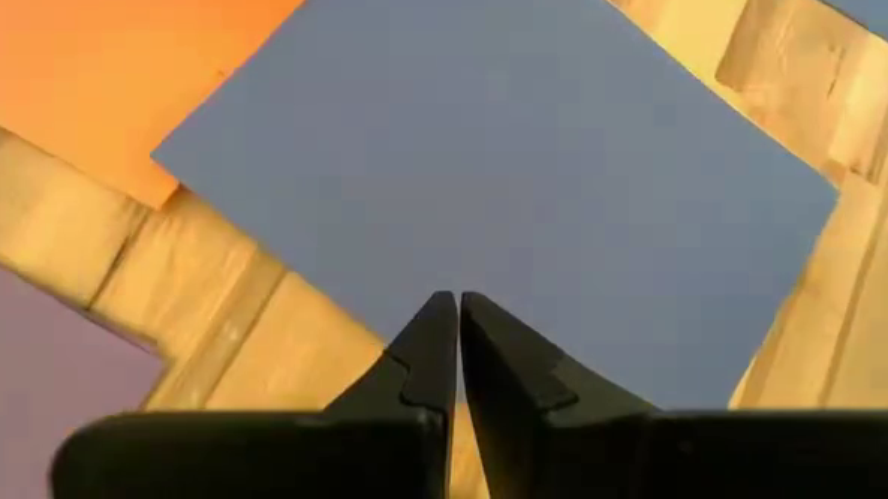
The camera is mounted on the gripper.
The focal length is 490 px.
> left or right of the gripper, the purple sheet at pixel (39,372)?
left
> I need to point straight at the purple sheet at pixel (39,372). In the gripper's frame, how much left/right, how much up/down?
left: 6.8 inches; down: 2.8 inches
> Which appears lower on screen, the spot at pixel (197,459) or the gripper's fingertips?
the spot at pixel (197,459)
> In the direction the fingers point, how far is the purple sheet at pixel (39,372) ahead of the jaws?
3.0 inches
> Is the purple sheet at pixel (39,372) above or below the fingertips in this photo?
below
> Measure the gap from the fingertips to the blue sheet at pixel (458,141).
6.4 inches
